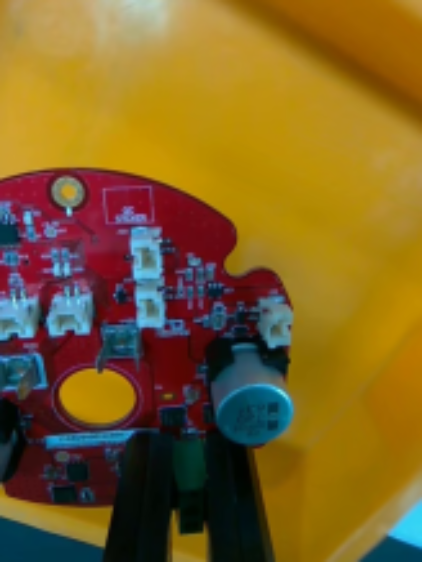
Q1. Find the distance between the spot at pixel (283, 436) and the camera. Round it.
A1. 29 cm.

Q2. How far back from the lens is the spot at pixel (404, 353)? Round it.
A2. 26 cm.

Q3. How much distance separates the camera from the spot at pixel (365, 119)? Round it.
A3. 20 cm.

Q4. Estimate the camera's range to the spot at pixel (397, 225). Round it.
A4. 23 cm.

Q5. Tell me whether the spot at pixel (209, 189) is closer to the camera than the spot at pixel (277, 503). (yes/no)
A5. Yes.

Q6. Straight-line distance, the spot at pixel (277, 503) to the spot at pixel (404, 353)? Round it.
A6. 14 cm.

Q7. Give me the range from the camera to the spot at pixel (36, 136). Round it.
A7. 19 cm.

